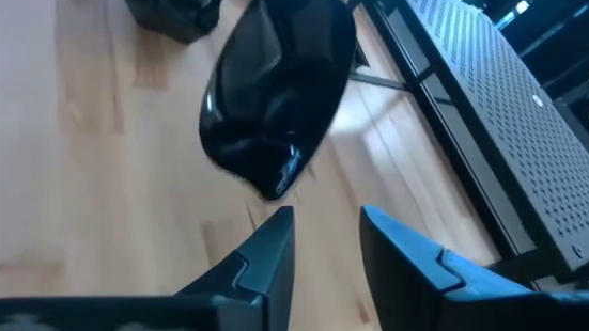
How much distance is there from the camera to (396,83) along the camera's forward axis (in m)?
0.565

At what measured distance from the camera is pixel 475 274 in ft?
0.209

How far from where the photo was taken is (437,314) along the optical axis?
0.059m

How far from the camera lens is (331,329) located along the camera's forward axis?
0.282 m

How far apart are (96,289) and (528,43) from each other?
4.525 meters

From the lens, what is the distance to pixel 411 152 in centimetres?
48.5

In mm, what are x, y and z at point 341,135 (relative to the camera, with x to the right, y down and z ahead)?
(57, -37, 420)

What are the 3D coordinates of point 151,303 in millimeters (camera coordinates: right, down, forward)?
(-14, 14, 35)

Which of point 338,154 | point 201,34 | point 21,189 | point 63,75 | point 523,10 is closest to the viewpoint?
point 21,189

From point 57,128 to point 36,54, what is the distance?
0.069 meters

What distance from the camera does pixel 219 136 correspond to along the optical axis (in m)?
0.162

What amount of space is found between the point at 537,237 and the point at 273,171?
20.4 centimetres

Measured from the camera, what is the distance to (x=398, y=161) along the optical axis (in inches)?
17.96

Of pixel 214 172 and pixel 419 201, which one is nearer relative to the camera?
pixel 214 172

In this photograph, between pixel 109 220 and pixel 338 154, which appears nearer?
pixel 109 220

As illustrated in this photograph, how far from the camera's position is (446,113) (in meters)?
0.547

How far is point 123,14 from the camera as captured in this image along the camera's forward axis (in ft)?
1.108

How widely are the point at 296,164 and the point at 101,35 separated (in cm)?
26.8

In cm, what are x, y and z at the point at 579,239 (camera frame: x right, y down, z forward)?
(20.9, 5.5, 24.8)

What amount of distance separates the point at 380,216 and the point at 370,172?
0.325m

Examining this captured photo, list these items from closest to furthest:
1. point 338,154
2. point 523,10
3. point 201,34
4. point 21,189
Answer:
1. point 21,189
2. point 201,34
3. point 338,154
4. point 523,10

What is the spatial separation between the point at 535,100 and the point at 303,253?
309 mm

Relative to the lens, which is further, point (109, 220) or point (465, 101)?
point (465, 101)
